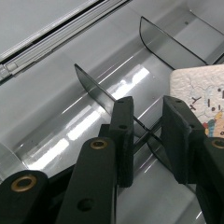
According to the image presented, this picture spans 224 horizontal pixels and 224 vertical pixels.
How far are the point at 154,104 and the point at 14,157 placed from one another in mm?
94

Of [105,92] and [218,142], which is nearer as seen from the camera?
[218,142]

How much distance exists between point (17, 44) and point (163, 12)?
12.4 cm

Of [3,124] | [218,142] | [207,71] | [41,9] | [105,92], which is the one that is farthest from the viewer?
[41,9]

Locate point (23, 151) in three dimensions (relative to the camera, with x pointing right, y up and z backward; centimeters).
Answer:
(-5.3, -2.4, -12.9)

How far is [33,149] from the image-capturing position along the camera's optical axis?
129mm

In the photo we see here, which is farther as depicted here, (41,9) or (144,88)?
(41,9)

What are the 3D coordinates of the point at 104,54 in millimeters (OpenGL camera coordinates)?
(-6, 44, -157)

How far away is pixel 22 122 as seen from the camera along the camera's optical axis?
0.137 m

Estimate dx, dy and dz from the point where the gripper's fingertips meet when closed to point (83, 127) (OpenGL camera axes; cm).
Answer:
(-4.0, -0.8, -2.4)

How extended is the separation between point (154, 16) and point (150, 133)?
12.1 centimetres

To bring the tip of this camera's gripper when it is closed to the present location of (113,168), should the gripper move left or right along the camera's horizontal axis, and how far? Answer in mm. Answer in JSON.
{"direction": "left", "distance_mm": 21}

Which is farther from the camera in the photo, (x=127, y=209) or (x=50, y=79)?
(x=50, y=79)

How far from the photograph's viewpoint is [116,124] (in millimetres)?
78

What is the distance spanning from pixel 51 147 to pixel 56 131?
0.010 metres

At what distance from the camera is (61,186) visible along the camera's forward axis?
66mm

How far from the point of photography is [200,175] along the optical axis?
0.067 meters

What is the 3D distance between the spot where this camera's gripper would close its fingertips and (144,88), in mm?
39

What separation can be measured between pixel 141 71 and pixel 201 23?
0.245 feet

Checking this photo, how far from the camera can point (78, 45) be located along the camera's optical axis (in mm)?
162

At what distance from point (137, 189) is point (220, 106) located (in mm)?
66

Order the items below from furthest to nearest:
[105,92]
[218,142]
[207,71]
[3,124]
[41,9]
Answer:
[41,9], [3,124], [105,92], [207,71], [218,142]

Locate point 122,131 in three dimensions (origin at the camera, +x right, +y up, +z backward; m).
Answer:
(0.004, -0.007, -0.074)

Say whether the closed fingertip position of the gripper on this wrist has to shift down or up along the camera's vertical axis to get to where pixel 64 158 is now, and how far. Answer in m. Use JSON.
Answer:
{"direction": "down", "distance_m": 0.026}

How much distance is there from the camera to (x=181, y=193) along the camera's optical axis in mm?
115

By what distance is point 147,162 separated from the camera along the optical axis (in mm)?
122

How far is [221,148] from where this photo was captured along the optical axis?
0.061 metres
